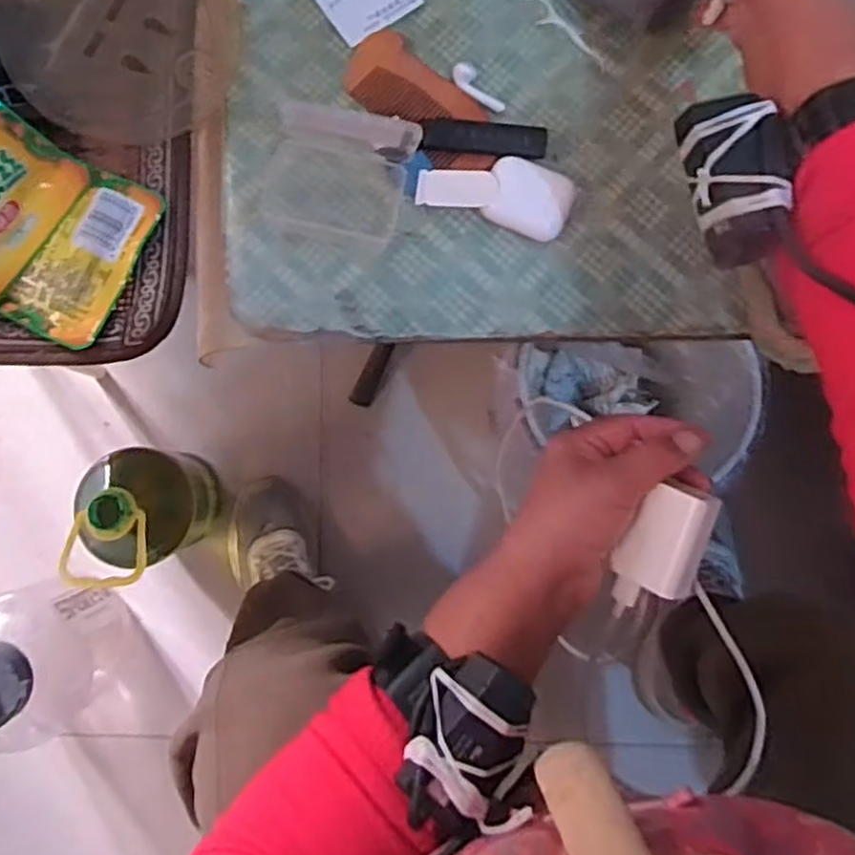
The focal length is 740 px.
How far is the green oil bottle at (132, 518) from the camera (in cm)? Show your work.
Endpoints: (59, 568), (214, 469)
Physical span ≈ 17.8 cm
Apparent span = sqrt((214 - 59)^2 + (568 - 469)^2) = 184 px
Distance = focal length * physical span / apparent span = 740 * 17.8 / 184 = 71.6 cm
